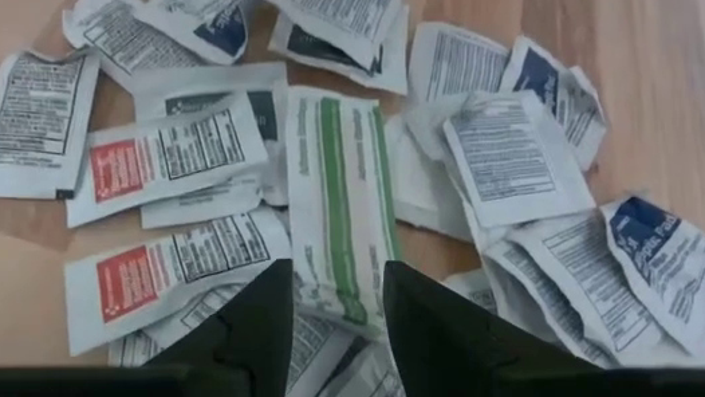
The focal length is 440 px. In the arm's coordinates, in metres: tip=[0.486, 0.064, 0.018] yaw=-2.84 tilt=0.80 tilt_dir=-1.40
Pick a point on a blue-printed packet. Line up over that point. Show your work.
Blue-printed packet: at (665, 252)
Going straight down, the gripper lands at: (326, 293)
Gap right in the picture ≈ 0.118 m
Gap up in the picture ≈ 0.018 m
Picture right, in the arm's axes = (cos(yaw), sin(yaw)) = (cos(-2.84), sin(-2.84)) = (-0.955, -0.297)
Picture up, in the arm's axes = (-sin(yaw), cos(yaw)) = (0.297, -0.955)
Move = gap right · picture right + gap up · picture up = 0.118 · (-0.955, -0.297) + 0.018 · (0.297, -0.955) = (-0.107, -0.052) m
New position = tip + move = (0.486, 0.064) + (-0.107, -0.052) = (0.379, 0.012) m
Distance to move = √((-0.107)² + (-0.052)²) = 0.119 m
Lined up before the move (within 0.02 m)? 0.119 ≥ 0.02, so no
